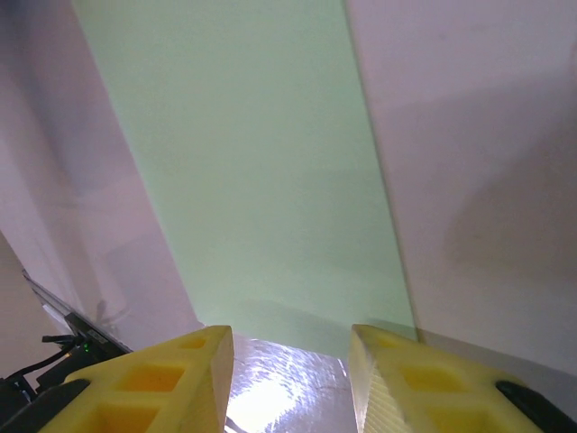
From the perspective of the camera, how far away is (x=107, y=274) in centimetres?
25.6

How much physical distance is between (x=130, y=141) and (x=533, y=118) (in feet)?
0.435

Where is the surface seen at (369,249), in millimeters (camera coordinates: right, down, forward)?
(20, 8, 87)

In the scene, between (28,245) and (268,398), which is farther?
(28,245)

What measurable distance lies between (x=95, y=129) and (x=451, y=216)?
150 millimetres

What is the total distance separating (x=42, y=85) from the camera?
0.170 metres

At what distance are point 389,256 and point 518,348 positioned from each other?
32 mm

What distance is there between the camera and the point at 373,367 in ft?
0.231

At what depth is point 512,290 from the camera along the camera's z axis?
68 mm

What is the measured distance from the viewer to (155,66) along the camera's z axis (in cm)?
10.7

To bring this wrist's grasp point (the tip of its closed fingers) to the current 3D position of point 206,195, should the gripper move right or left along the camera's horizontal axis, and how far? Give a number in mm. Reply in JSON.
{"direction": "left", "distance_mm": 29}

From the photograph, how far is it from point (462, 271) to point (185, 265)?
12.1cm

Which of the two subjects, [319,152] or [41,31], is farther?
[41,31]

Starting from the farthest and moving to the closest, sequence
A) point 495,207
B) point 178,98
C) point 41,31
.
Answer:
point 41,31, point 178,98, point 495,207

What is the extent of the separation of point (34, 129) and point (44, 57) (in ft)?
0.237

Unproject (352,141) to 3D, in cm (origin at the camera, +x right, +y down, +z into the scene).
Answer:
(1.4, -1.6, 7.6)

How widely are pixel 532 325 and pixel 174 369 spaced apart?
0.072 meters

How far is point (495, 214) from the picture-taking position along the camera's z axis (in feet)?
0.209

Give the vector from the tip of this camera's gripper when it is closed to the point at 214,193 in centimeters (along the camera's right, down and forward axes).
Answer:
(-2.6, -4.1, 2.5)

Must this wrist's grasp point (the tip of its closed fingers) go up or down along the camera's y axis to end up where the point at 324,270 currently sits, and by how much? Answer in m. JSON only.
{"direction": "up", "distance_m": 0.018}

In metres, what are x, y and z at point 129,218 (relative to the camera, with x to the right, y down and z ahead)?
(-0.080, 0.001, 0.179)

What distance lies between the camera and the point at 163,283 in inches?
7.52

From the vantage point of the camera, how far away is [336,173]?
8.3cm

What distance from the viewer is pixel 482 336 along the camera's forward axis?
78mm

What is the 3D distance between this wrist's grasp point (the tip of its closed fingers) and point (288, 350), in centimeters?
4.5

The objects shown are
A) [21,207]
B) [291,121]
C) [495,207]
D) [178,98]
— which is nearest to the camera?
[495,207]
